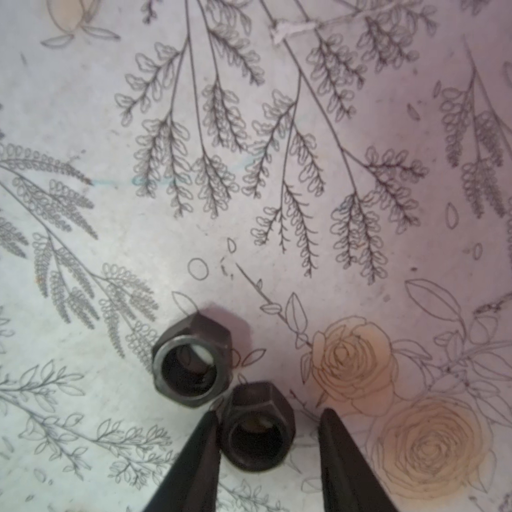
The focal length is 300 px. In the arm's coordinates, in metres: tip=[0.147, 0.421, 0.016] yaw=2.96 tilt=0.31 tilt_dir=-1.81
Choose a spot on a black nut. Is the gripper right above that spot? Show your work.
Black nut: pixel (259, 423)
Going straight down, the gripper lands at: (267, 430)
Error right in the picture ≈ -0.002 m
Error up in the picture ≈ 0.002 m
Picture right, in the arm's axes = (cos(yaw), sin(yaw)) = (cos(2.96), sin(2.96)) = (-0.984, 0.181)
Picture up, in the arm's axes = (-sin(yaw), cos(yaw)) = (-0.181, -0.984)
Move = error right × picture right + error up × picture up = -0.002 × (-0.984, 0.181) + 0.002 × (-0.181, -0.984) = (0.002, -0.002) m
Target = tip + move = (0.147, 0.421) + (0.002, -0.002) = (0.149, 0.419) m
Length of the move = √(0.002² + (-0.002)²) = 0.003 m
Lined up (within 0.02 m)? 0.003 < 0.02, so yes
